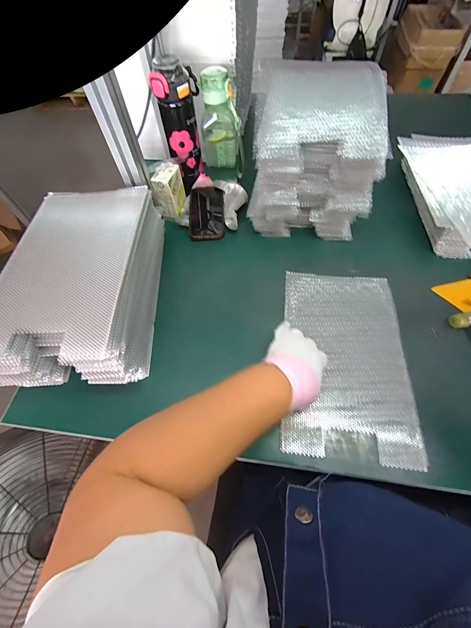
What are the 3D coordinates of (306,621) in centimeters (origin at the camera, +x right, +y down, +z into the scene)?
(4.1, 17.9, 14.9)

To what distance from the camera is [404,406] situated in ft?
1.27

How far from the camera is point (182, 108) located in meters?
0.52

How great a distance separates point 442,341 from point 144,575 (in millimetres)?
530

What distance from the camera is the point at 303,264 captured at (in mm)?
568

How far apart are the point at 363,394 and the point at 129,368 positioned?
365 mm

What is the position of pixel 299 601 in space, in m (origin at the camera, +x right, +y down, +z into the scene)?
(0.039, 0.176, 0.157)

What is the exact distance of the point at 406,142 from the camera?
63.4 cm

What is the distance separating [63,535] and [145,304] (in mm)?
327

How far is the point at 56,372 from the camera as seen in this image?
16.71 inches

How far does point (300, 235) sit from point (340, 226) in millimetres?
85

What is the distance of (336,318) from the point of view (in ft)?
1.53

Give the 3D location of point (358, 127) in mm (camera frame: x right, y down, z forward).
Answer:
(193, -293, 401)

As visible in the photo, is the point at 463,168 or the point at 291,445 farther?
the point at 463,168

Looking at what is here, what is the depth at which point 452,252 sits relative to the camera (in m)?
0.52

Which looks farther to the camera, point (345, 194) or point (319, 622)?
point (345, 194)

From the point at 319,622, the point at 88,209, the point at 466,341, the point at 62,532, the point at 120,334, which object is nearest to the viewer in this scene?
the point at 319,622

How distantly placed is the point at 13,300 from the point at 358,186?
617 millimetres

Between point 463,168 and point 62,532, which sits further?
point 463,168

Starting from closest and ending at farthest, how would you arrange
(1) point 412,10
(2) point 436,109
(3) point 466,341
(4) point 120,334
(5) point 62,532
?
(5) point 62,532 < (4) point 120,334 < (3) point 466,341 < (2) point 436,109 < (1) point 412,10

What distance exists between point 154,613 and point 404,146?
0.87m

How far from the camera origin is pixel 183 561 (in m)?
0.16

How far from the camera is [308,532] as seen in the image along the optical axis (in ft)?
0.65
